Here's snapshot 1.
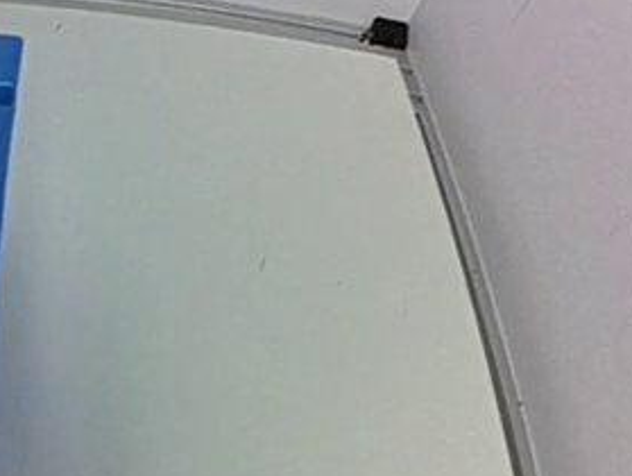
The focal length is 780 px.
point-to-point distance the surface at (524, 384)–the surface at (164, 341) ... 23.0 cm
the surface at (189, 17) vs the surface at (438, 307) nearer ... The surface at (438, 307)
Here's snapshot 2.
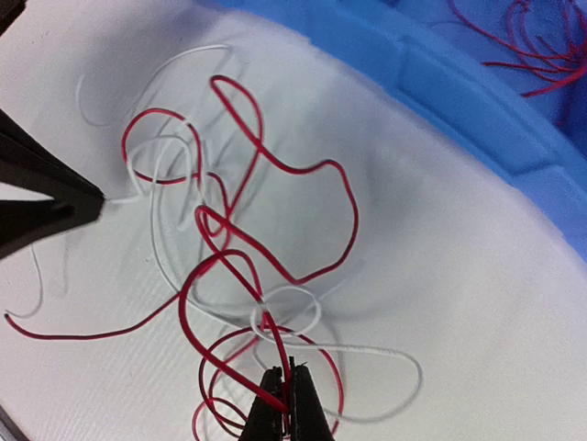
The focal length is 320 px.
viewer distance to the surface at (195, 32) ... 15.8 cm
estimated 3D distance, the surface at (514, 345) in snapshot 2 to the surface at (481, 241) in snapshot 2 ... 6.1 cm
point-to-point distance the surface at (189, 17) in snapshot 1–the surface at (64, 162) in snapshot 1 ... 17.8 cm
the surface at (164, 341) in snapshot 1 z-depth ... 38.1 cm
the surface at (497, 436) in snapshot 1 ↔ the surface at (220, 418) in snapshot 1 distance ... 16.5 cm
